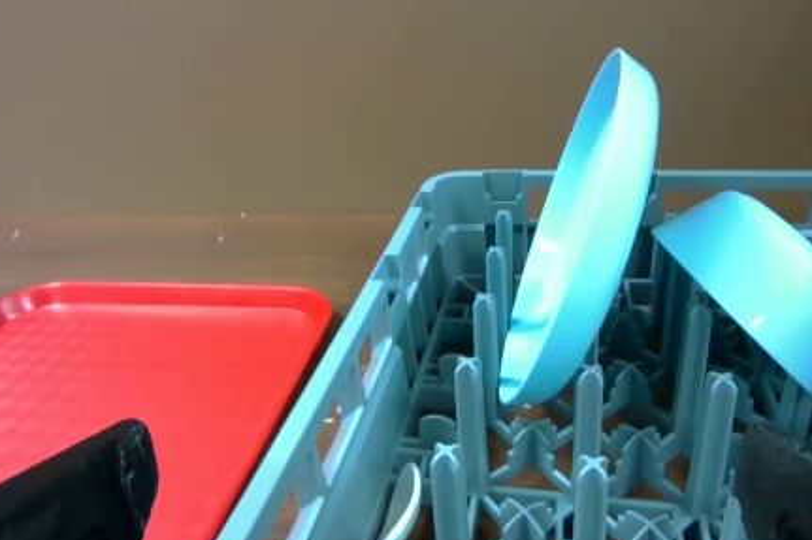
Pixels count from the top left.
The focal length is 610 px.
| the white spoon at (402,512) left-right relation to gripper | left |
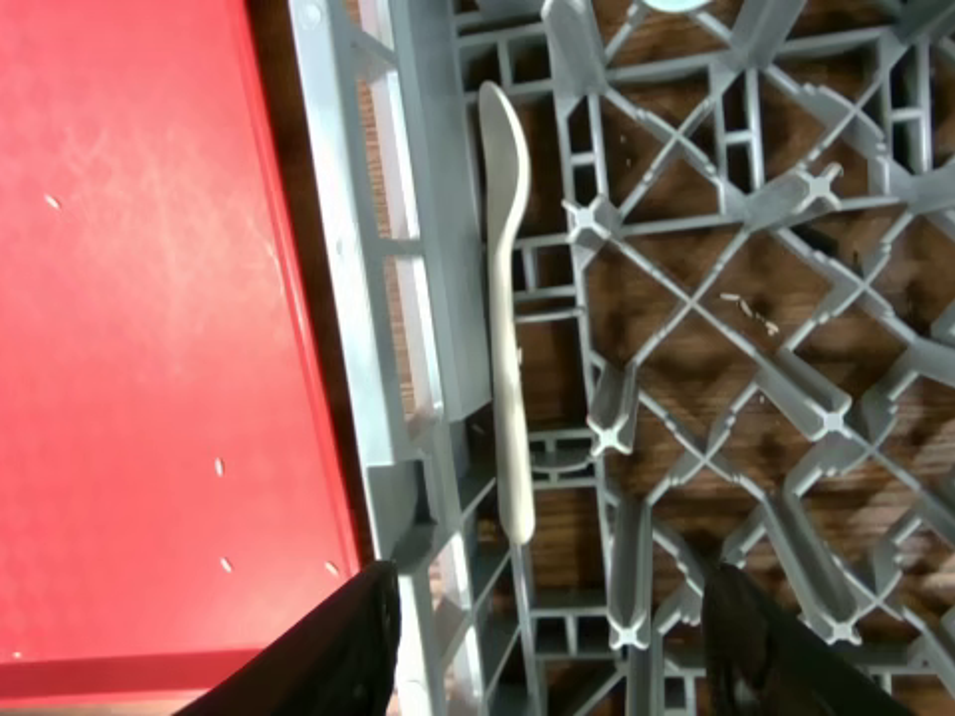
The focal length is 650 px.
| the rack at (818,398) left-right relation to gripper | right |
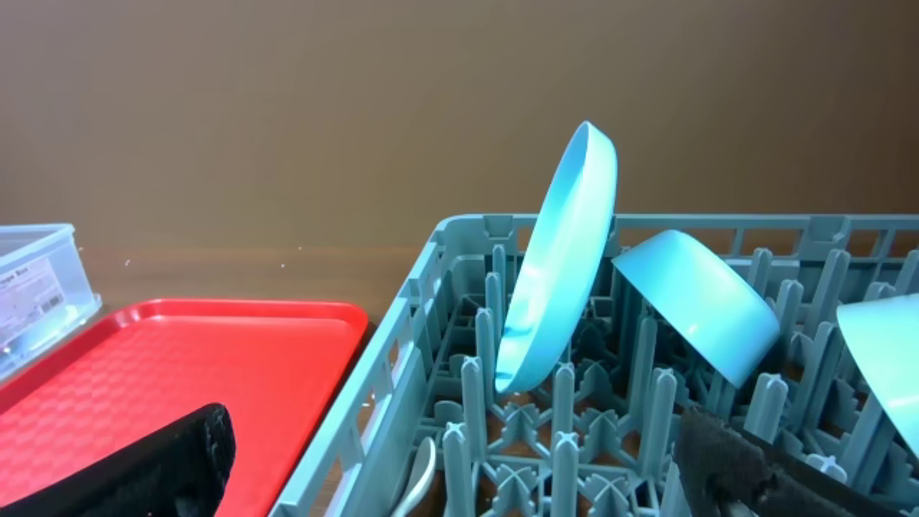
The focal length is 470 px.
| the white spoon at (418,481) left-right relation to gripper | left |
